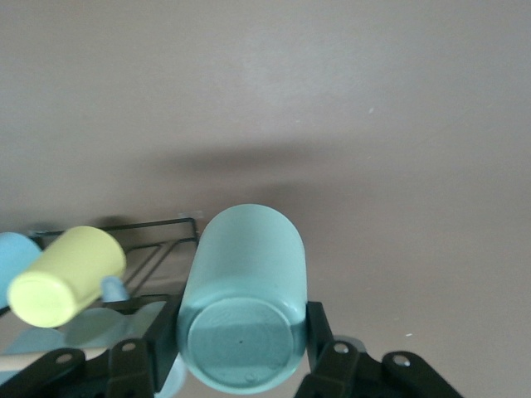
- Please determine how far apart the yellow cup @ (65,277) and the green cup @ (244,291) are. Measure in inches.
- A string stretched from the yellow cup @ (65,277) to the green cup @ (244,291) would measure 9.0 inches.
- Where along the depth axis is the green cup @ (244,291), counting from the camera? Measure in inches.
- The green cup @ (244,291) appears at a camera distance of 5.2 inches.
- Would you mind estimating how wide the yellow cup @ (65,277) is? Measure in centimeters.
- The real width of the yellow cup @ (65,277) is roughly 6.6 centimeters.
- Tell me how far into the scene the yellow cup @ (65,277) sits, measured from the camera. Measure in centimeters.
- The distance from the camera to the yellow cup @ (65,277) is 28.2 centimeters.
